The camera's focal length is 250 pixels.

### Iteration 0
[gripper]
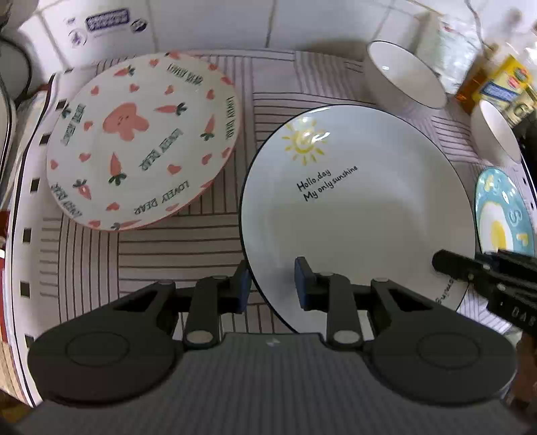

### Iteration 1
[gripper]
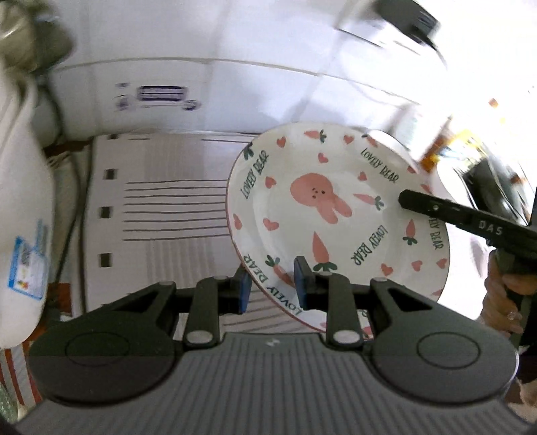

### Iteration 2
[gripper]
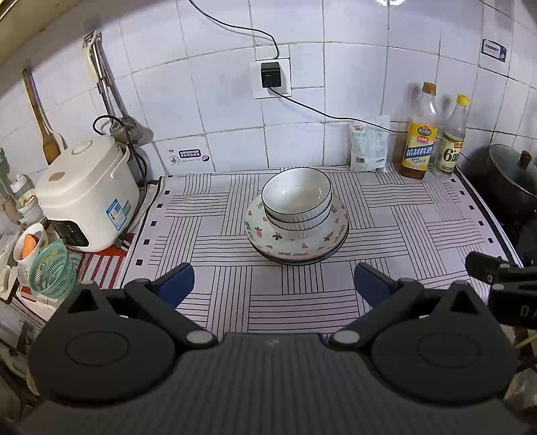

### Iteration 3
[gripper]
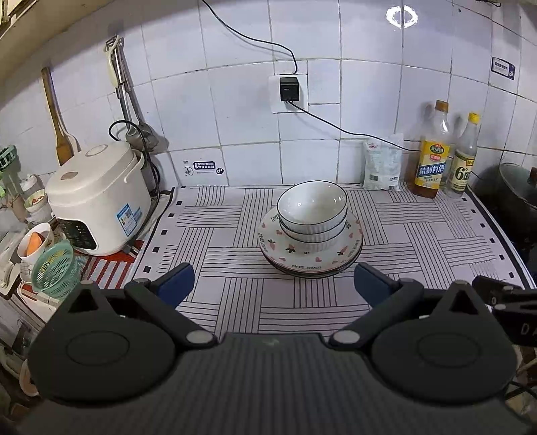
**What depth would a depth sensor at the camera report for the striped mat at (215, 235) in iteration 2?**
The z-distance from the camera to the striped mat at (215, 235) in iteration 2 is 48.8 centimetres.

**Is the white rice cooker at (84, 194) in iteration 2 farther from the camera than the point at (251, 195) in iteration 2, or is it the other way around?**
Comparing how far the white rice cooker at (84, 194) in iteration 2 and the point at (251, 195) in iteration 2 are from the camera, the farther is the point at (251, 195) in iteration 2.

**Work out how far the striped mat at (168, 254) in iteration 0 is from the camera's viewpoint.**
The striped mat at (168, 254) in iteration 0 has a depth from the camera of 17.3 centimetres.

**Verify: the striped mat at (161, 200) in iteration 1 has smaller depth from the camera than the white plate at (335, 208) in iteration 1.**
No.

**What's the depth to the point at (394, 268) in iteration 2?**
The distance between the lens and the point at (394, 268) in iteration 2 is 39.2 centimetres.

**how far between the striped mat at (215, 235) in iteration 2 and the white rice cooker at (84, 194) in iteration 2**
A straight line from the striped mat at (215, 235) in iteration 2 to the white rice cooker at (84, 194) in iteration 2 would be 27.4 centimetres long.

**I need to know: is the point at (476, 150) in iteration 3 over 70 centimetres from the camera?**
No.

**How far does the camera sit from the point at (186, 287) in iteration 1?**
The point at (186, 287) in iteration 1 sits 22.5 centimetres from the camera.

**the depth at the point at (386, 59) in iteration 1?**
The camera is separated from the point at (386, 59) in iteration 1 by 26.7 centimetres.

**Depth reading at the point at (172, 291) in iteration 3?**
The distance between the lens and the point at (172, 291) in iteration 3 is 10.9 centimetres.

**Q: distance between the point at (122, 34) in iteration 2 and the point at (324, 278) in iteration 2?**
The distance of the point at (122, 34) in iteration 2 from the point at (324, 278) in iteration 2 is about 62.6 centimetres.

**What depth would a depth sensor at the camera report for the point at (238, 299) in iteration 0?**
Measured from the camera, the point at (238, 299) in iteration 0 is 9.3 centimetres away.

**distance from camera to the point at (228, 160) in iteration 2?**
The camera's distance to the point at (228, 160) in iteration 2 comes out to 61.2 centimetres.

